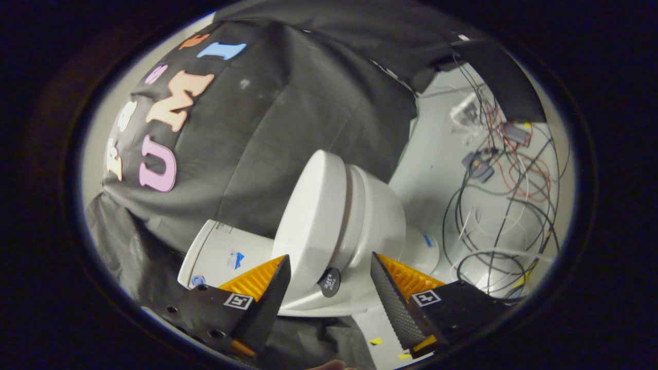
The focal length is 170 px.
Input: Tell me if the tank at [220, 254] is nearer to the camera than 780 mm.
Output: yes
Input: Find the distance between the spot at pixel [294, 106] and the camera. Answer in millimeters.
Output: 657 mm
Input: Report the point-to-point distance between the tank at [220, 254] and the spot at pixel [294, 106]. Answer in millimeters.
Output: 747 mm
